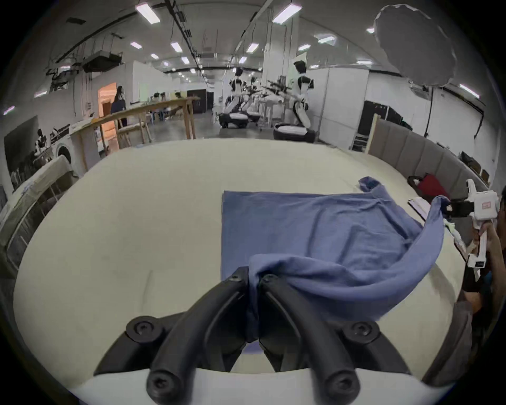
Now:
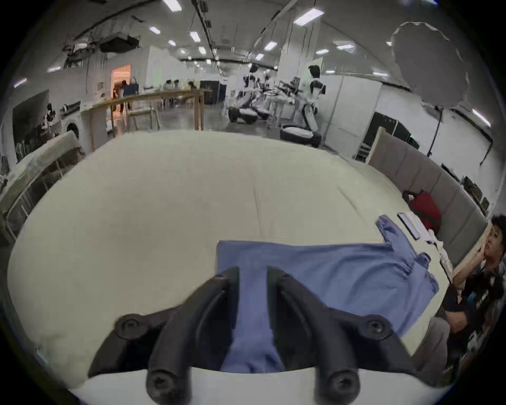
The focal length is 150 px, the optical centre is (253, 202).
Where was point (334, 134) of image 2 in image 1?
[327, 127]
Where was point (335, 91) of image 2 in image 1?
[323, 85]
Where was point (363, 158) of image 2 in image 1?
[359, 148]
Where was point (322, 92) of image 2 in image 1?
[311, 87]
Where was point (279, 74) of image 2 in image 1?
[265, 75]
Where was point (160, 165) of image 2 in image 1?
[151, 180]
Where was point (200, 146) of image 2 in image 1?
[192, 155]
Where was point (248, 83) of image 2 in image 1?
[235, 87]
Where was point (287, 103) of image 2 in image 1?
[277, 102]
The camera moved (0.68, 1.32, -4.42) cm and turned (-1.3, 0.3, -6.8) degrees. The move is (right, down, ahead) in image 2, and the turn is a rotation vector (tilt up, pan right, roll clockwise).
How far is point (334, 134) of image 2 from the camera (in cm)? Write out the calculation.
Match in image 1: (327, 127)
Lens distortion: too large to triangulate
Depth ~ 271.6 cm
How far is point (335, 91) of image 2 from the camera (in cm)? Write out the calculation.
Match in image 1: (323, 85)
Lens distortion: too large to triangulate
Depth ~ 237.3 cm
